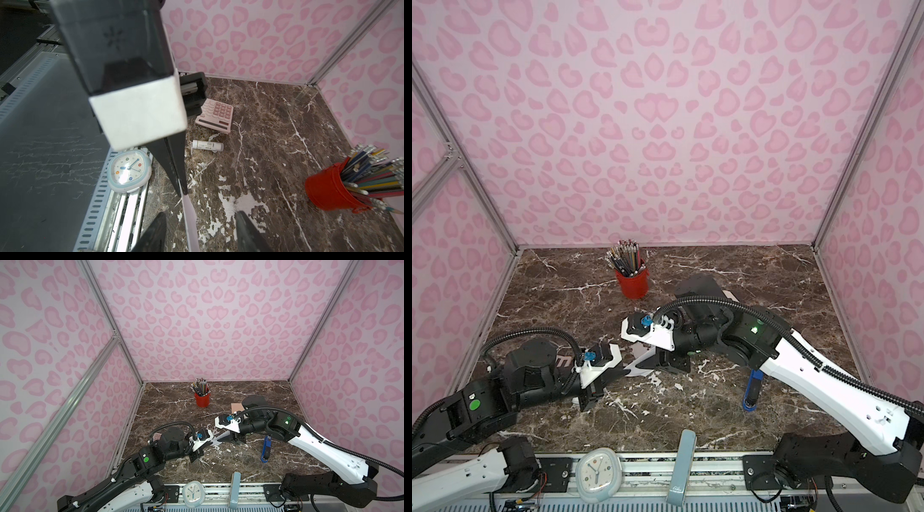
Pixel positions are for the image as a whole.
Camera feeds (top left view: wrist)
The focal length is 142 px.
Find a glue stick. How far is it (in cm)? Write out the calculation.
Pixel: (208, 145)
Edges: (192, 144), (223, 147)
Size in the image = √((223 − 192)² + (147 − 144)²) = 31 px
True size ≈ 9.7 cm
Distance = focal length × true size / size in the image = 142 × 9.7 / 31 = 44.4 cm
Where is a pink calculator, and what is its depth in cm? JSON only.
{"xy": [215, 114], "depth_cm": 50.0}
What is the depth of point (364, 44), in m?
0.54
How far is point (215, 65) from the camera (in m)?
0.68
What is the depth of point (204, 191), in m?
0.39
